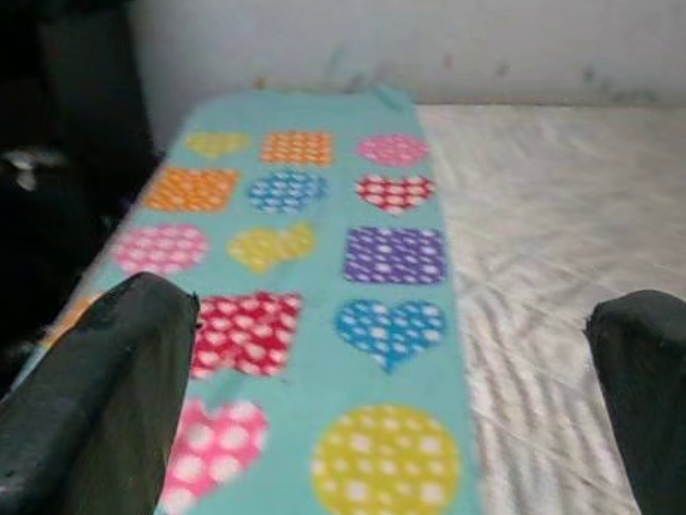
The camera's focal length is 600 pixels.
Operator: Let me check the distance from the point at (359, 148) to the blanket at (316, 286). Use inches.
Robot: roughly 16.4 inches
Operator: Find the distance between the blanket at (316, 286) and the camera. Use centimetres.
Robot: roughly 75.7 centimetres
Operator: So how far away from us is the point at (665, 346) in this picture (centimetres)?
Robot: roughly 8.0 centimetres
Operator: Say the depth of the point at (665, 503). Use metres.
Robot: roughly 0.080 metres
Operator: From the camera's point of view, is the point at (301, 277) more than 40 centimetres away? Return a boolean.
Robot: true
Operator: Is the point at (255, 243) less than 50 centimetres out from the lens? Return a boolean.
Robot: false
